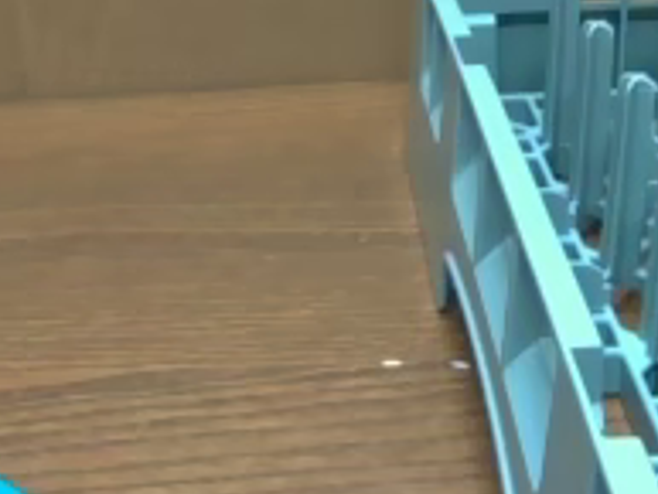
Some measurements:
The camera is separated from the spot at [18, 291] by 46.8 cm.
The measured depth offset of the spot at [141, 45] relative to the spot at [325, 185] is 8.4 cm.
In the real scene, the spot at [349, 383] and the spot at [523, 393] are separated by 11.9 cm, point to point.
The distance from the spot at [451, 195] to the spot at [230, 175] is 17.0 cm.
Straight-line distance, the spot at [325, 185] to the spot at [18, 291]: 15.7 cm.
